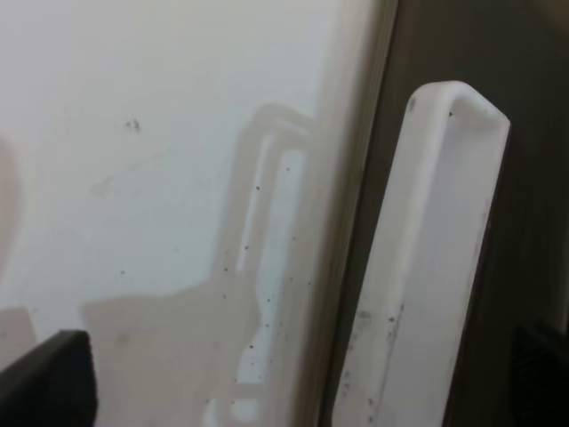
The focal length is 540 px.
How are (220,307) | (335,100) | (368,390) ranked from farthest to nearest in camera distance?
(335,100) > (220,307) > (368,390)

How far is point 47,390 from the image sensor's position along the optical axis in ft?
0.299

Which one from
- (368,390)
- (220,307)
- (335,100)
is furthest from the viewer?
(335,100)

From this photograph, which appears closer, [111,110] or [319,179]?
[111,110]

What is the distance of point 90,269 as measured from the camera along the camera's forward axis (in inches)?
5.91

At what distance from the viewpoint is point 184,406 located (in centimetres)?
17.1

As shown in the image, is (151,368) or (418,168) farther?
(151,368)

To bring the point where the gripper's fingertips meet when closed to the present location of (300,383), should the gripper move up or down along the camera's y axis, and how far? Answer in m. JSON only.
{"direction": "down", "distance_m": 0.033}

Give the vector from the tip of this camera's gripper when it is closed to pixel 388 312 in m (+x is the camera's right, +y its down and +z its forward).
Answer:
(0.022, -0.006, 0.010)

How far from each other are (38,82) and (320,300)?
0.122m

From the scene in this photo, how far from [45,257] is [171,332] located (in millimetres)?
45

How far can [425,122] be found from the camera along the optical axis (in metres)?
0.137

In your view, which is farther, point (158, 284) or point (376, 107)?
point (376, 107)

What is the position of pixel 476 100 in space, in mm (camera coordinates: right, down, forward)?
(51, -31, 147)

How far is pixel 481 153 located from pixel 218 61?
0.085 metres

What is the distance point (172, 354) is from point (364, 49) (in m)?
0.134

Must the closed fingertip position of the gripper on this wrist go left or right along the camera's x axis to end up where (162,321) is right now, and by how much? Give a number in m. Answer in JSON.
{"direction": "left", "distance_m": 0.040}

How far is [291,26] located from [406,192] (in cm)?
8.6

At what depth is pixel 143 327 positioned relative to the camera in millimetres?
161

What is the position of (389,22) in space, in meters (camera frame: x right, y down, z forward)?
(0.041, -0.076, 0.216)

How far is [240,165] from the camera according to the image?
0.591 feet

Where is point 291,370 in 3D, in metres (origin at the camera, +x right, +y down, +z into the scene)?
(0.002, 0.057, 0.200)

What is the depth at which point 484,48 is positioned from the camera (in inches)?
9.39

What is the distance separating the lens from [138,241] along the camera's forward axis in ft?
0.520

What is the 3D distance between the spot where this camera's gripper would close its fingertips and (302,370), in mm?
88

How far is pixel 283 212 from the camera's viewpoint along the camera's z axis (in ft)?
0.635
